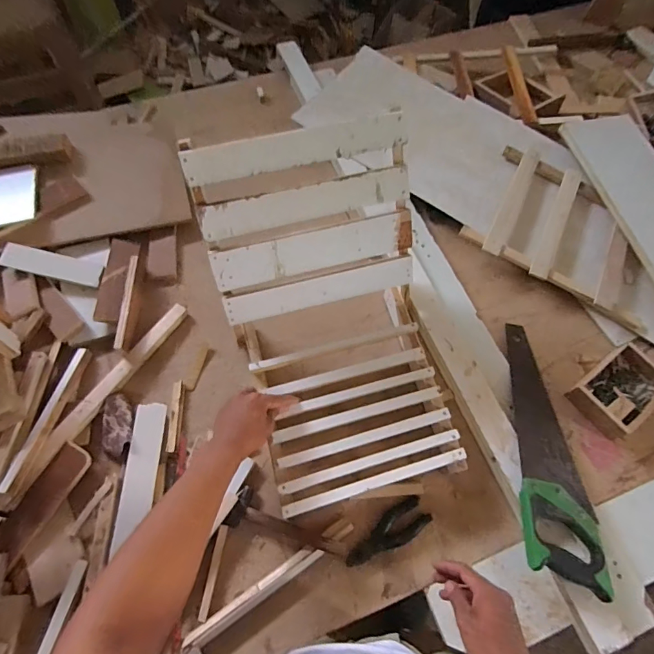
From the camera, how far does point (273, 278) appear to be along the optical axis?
684 millimetres

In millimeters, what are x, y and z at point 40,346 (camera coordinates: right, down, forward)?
(-508, 35, 743)

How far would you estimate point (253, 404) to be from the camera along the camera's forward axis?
606mm

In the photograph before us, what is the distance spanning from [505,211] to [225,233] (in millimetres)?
580

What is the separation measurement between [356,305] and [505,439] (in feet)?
1.141

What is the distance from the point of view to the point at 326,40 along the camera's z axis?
2332 mm

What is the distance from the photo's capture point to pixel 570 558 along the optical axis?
60.4 cm

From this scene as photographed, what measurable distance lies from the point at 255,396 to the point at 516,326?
52.7 centimetres

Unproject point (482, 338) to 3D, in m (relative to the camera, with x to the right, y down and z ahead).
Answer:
(0.286, 0.021, 0.773)

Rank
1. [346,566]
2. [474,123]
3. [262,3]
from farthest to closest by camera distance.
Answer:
[262,3] > [474,123] > [346,566]

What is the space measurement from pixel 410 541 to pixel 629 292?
2.111 feet

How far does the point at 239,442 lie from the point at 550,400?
1.772 feet

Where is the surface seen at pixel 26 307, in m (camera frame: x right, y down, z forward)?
(-0.546, -0.036, 0.760)

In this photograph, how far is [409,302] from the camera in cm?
77.8

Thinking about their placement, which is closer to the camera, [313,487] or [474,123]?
[313,487]

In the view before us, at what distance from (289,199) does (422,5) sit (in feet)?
6.131

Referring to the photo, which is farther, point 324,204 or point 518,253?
point 518,253

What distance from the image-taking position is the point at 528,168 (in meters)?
0.901

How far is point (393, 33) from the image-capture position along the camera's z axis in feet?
6.516

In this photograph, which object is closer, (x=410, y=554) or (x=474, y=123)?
(x=410, y=554)

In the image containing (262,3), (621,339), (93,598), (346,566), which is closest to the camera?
(93,598)

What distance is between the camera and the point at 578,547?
0.604 m

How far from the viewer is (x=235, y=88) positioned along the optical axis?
1.027 metres
